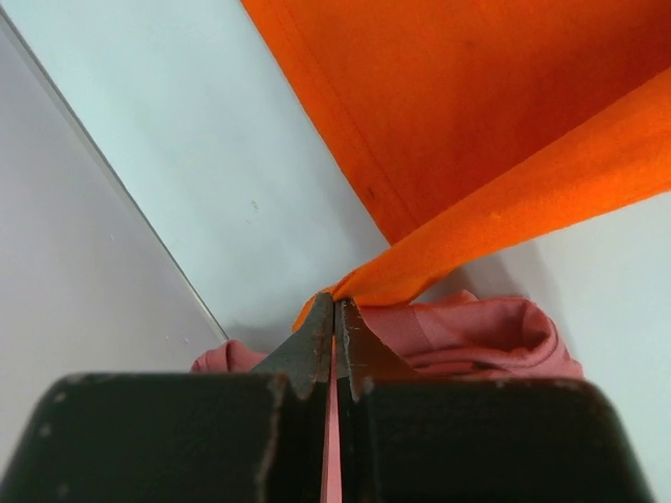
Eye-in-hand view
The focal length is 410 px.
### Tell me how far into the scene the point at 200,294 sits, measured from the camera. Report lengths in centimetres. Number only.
32.6

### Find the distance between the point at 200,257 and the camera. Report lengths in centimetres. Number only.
30.3

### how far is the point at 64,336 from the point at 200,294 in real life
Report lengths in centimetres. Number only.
10.9

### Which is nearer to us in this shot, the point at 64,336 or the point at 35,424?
point at 35,424

